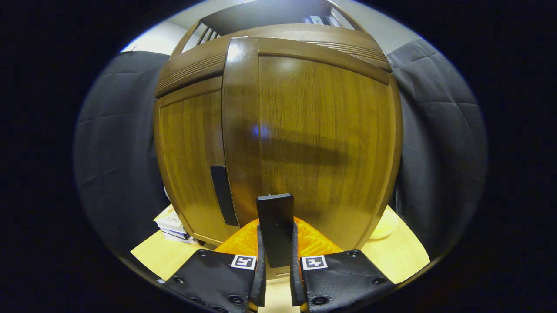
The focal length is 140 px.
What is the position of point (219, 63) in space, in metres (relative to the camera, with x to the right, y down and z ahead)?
(-0.117, -0.214, 0.191)

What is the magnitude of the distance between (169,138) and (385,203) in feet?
1.649

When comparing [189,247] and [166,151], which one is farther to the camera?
[189,247]

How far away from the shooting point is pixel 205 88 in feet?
0.679

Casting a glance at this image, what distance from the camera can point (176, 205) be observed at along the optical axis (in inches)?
12.25

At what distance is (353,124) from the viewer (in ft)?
0.548

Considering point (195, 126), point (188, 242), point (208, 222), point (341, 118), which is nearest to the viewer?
point (341, 118)

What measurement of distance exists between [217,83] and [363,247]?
691mm

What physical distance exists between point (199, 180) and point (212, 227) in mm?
166

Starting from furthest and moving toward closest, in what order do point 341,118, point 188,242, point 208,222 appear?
point 188,242 > point 208,222 > point 341,118

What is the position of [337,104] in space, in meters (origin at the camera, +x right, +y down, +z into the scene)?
(0.076, -0.084, 0.161)

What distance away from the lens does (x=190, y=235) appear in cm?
35.1

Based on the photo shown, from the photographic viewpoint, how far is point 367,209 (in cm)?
22.2

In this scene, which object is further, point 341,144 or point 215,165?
point 215,165

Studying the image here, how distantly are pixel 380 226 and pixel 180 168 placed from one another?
25.49 inches

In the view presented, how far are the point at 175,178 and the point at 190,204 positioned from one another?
0.288 feet

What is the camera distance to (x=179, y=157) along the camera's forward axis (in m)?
0.259

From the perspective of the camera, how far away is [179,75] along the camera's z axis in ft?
0.669

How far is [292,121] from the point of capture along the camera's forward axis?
0.169 meters

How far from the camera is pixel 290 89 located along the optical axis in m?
0.152

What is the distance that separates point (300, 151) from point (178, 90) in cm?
30.2

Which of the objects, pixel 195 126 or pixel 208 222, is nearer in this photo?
pixel 195 126

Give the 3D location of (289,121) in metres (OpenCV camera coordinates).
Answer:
(0.012, -0.055, 0.168)
